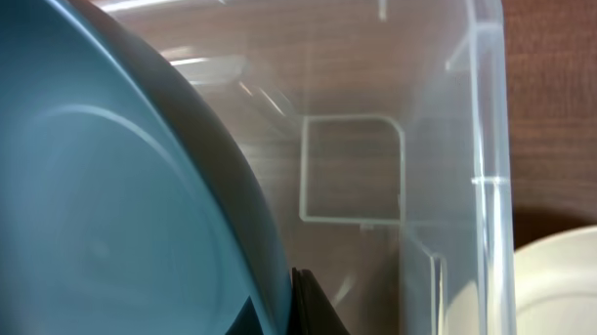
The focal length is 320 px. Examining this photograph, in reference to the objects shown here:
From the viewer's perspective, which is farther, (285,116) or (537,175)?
(285,116)

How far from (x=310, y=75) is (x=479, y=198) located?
0.479ft

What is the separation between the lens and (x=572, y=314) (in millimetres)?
185

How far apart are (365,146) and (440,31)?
0.096m

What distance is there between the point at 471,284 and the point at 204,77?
250 mm

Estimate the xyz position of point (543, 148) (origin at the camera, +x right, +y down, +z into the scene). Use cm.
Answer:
(15.4, -1.2, 19.9)

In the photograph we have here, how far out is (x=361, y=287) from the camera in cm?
21.5

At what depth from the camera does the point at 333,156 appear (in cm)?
23.3

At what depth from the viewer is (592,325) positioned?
18.2cm

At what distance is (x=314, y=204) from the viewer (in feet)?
0.760

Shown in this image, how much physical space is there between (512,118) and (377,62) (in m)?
0.096

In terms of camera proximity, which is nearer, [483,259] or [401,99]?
[483,259]

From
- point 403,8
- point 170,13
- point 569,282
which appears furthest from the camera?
point 170,13

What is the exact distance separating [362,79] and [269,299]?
197 mm

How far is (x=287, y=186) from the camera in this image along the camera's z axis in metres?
0.238

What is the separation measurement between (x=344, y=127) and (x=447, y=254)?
0.358 ft

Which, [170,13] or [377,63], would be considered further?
[170,13]

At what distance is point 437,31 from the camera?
0.222 m

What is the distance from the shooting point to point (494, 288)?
193 millimetres

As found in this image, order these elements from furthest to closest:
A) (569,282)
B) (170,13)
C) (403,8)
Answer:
(170,13), (403,8), (569,282)

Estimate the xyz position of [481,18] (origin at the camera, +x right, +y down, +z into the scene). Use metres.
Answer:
(0.126, -0.103, 0.217)

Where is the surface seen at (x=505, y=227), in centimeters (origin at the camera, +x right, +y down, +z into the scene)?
(12.9, 3.7, 19.7)

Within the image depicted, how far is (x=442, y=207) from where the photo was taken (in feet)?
0.679
